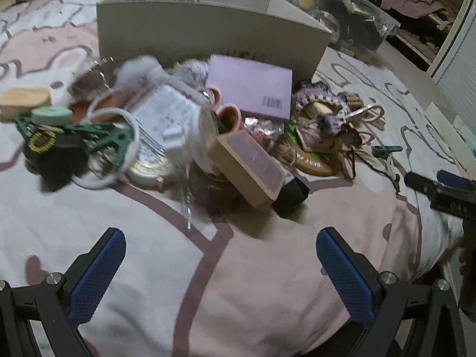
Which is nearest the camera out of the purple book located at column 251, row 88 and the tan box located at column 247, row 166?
the tan box
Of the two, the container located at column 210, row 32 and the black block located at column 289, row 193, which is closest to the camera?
the black block
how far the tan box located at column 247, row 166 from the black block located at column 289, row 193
roughly 2.1 inches
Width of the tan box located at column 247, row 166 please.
roughly 2.5 inches
